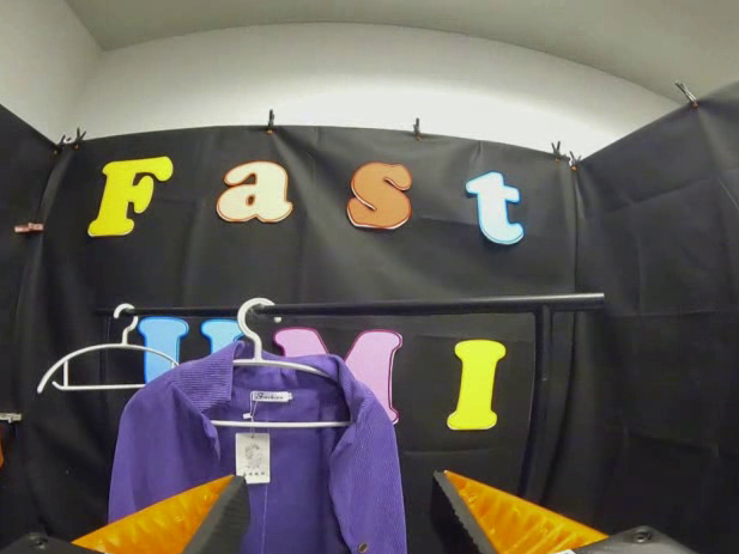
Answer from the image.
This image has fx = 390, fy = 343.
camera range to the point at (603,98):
176.2 cm
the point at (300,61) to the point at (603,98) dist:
173.7 cm
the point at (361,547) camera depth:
44.2 cm
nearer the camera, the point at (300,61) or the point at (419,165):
The point at (419,165)
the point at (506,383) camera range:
107.6 cm
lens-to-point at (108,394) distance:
90.5 cm
